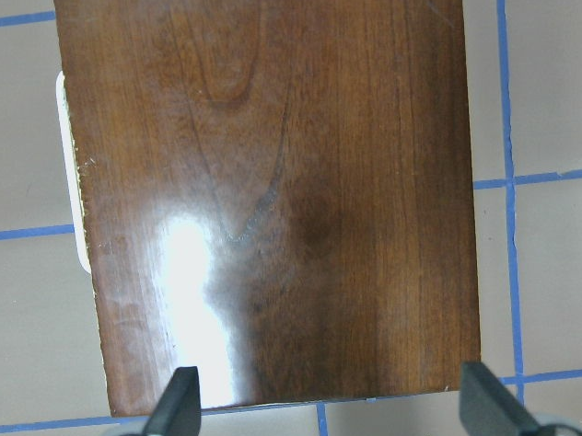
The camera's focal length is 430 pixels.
- Does point (435, 362) lie beyond 0.6m of the camera?
- no
- Does point (552, 89) lie beyond 0.2m of the camera?
- yes
- Does point (197, 229) lie beyond 0.4m of the camera?
- no
- Does point (8, 39) lie beyond 0.2m of the camera?
- yes
- Does point (172, 234) lie beyond 0.19m of the camera?
- yes
